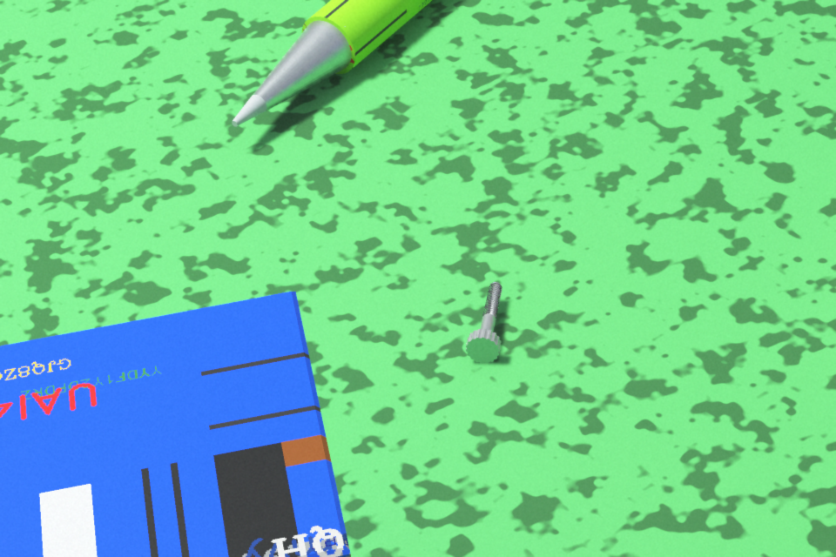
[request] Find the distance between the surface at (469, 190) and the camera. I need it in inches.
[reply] 21.9 inches
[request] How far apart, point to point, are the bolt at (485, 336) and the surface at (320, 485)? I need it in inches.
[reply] 5.1 inches
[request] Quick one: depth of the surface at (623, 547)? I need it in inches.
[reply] 18.0 inches
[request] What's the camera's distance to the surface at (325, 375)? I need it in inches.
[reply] 20.0 inches
